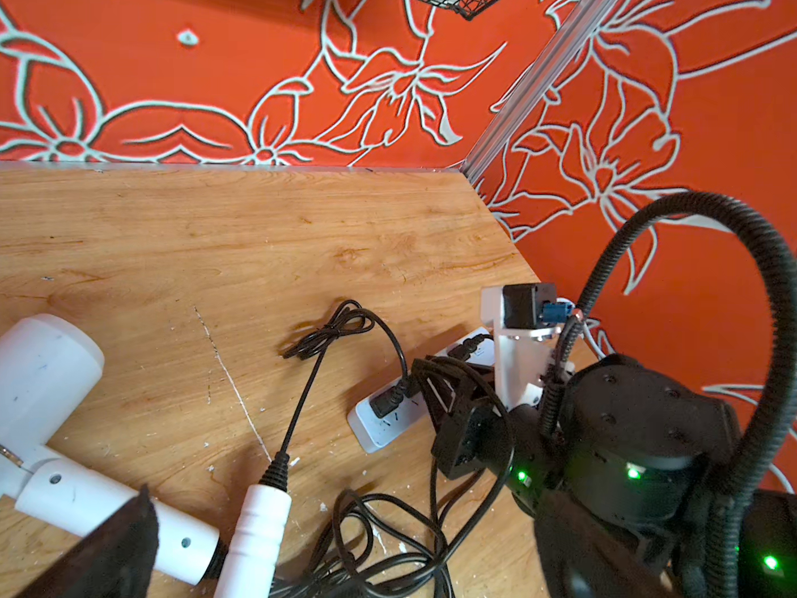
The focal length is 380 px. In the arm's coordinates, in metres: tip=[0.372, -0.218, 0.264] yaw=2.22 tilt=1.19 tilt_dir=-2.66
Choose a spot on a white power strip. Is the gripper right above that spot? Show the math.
White power strip: at (377, 430)
Where the gripper would land: (220, 585)
Gap right in the image ≈ 0.124 m
Gap up in the image ≈ 0.118 m
Image right, in the arm's axes = (cos(yaw), sin(yaw)) = (cos(2.22), sin(2.22)) = (-0.605, 0.797)
Image up, in the arm's axes = (-sin(yaw), cos(yaw)) = (-0.797, -0.605)
Move = gap right × image right + gap up × image up = 0.124 × (-0.605, 0.797) + 0.118 × (-0.797, -0.605) = (-0.169, 0.027) m
Target = tip + move = (0.372, -0.218) + (-0.169, 0.027) = (0.203, -0.191) m
Distance to move = √((-0.169)² + 0.027²) = 0.171 m
Lined up (within 0.02 m)? 0.171 ≥ 0.02, so no
